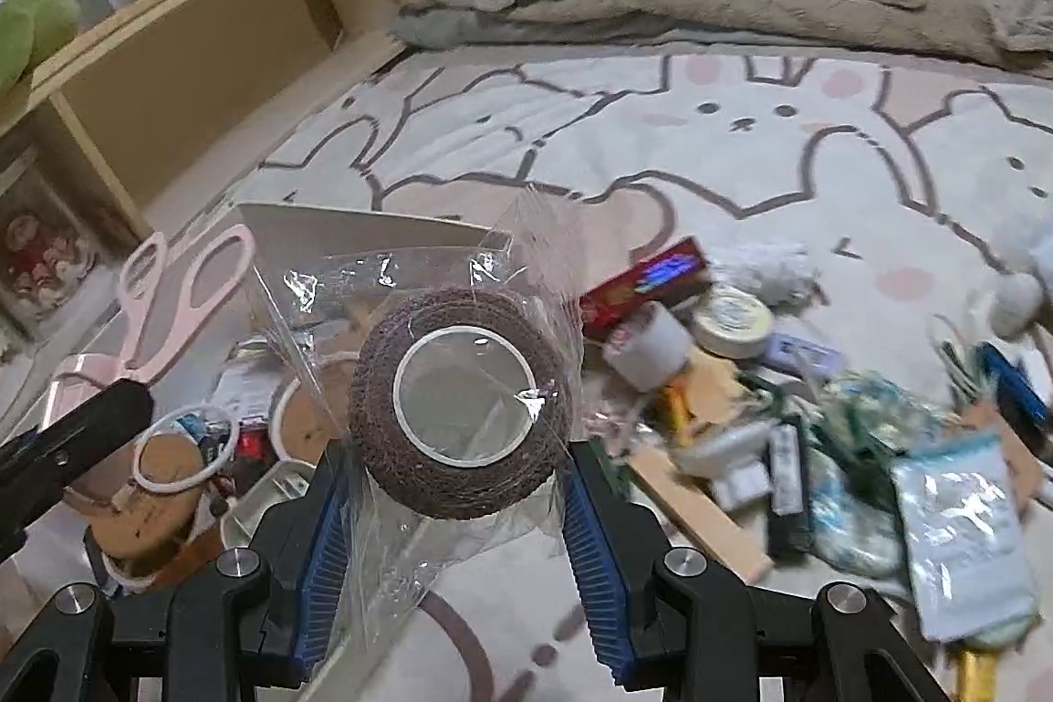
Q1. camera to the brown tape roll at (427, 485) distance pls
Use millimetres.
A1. 103

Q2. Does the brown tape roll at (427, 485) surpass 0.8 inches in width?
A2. Yep.

